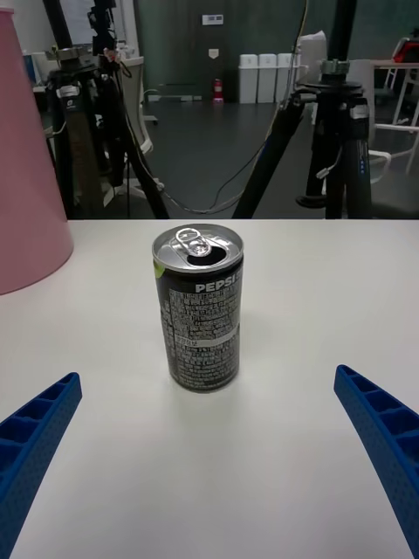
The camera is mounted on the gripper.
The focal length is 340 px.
The aluminum can is roughly 5 cm across.
The distance between the lens and the aluminum can is 20 cm.
Lengthwise, the aluminum can comes in at around 11 cm.
